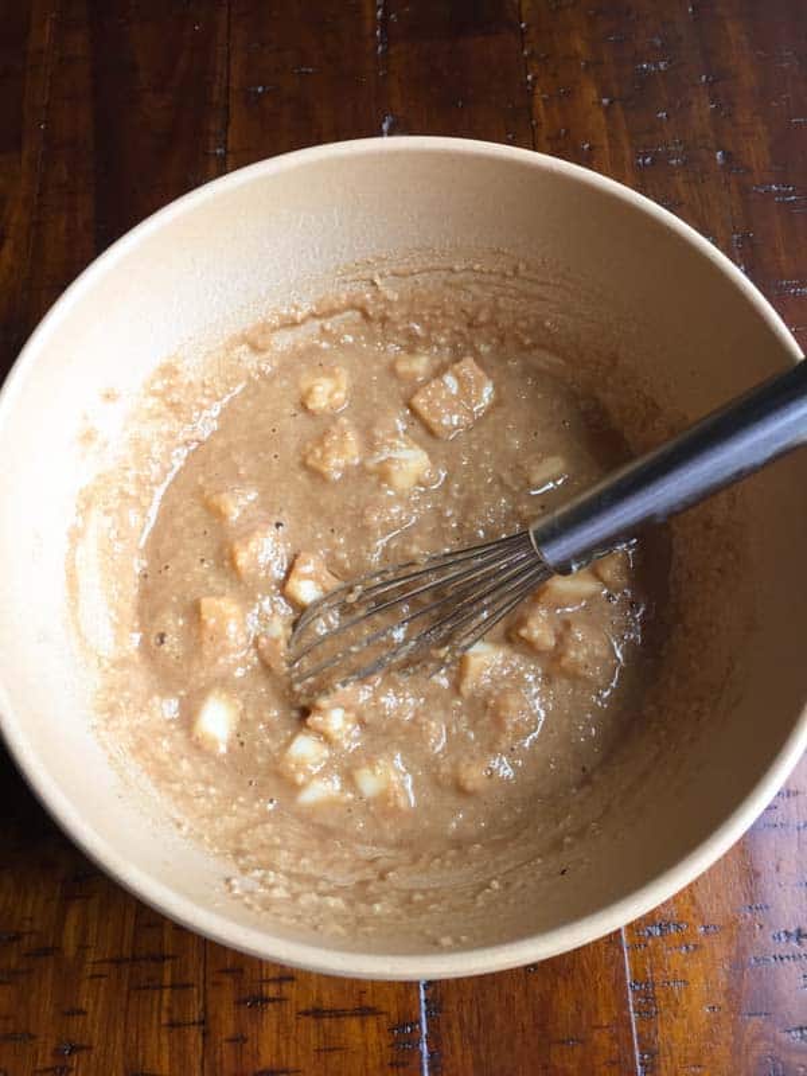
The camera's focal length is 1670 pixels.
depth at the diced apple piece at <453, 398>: 0.57 metres
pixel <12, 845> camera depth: 0.52 metres
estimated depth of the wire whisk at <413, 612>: 0.54 metres
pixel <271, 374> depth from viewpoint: 0.58 metres
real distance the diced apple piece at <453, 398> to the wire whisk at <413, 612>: 0.08 metres
